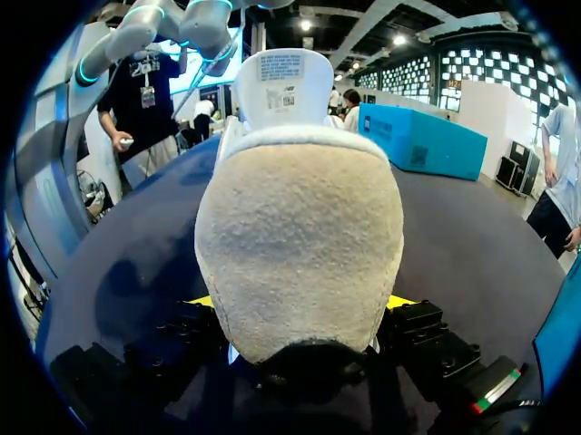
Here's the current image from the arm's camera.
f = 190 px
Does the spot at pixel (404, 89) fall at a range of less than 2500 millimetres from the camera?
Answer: no
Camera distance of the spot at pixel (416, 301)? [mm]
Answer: Roughly 127 millimetres from the viewpoint.
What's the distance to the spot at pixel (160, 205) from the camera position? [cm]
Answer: 25.5 centimetres from the camera.
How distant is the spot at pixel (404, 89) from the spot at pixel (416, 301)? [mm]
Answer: I get 7167 millimetres.
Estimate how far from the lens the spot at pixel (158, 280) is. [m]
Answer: Approximately 0.139 metres.
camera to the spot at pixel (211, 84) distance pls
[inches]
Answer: Its depth is about 51.8 inches.
